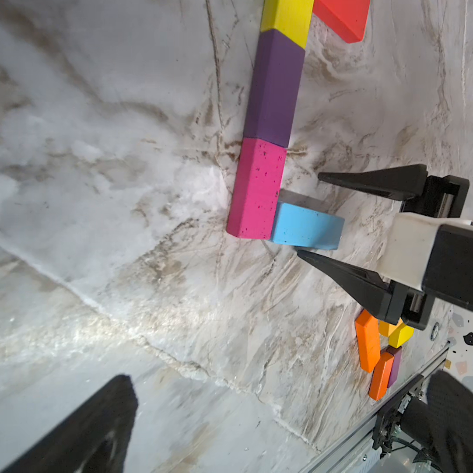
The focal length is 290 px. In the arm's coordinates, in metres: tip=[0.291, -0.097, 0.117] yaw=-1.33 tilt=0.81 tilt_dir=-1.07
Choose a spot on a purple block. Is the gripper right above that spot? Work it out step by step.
Purple block: pixel (275, 89)
Where the gripper would land: (148, 277)
Error right in the picture ≈ 0.085 m
Error up in the picture ≈ 0.098 m
Picture right, in the arm's axes = (cos(yaw), sin(yaw)) = (cos(-1.33), sin(-1.33)) = (0.238, -0.971)
Picture up, in the arm's axes = (-sin(yaw), cos(yaw)) = (0.971, 0.238)
Move = error right × picture right + error up × picture up = 0.085 × (0.238, -0.971) + 0.098 × (0.971, 0.238) = (0.115, -0.059) m
Target = tip + move = (0.291, -0.097) + (0.115, -0.059) = (0.406, -0.156) m
Length of the move = √(0.115² + (-0.059)²) = 0.129 m
Lined up (within 0.02 m)? 0.129 ≥ 0.02, so no
